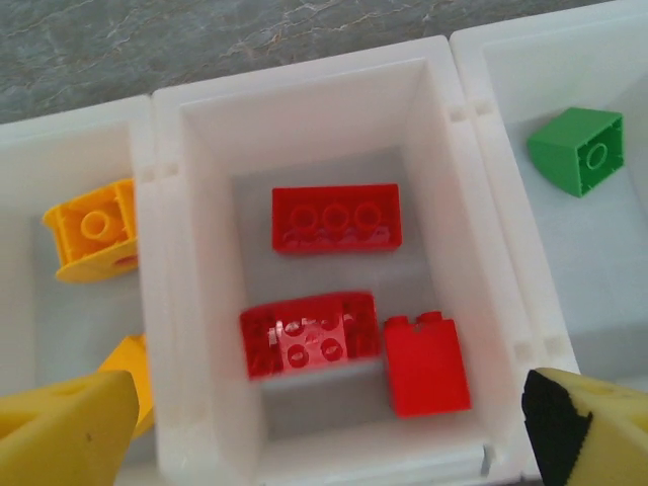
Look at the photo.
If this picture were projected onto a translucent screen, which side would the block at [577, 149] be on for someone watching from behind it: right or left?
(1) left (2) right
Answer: 1
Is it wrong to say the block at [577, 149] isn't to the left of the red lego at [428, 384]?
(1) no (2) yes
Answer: 1
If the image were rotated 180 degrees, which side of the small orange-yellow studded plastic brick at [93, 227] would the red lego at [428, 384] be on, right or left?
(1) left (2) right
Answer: 1
